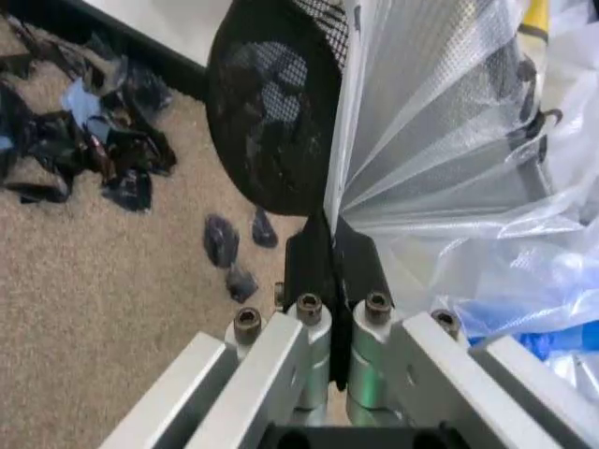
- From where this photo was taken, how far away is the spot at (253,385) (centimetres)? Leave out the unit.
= 6.5
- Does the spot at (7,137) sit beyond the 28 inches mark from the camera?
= Nope.
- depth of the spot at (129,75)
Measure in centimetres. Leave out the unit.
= 40.9
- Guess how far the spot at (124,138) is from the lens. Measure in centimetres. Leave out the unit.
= 38.0
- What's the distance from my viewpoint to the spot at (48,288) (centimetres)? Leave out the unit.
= 29.3
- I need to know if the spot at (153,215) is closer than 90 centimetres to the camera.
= Yep.
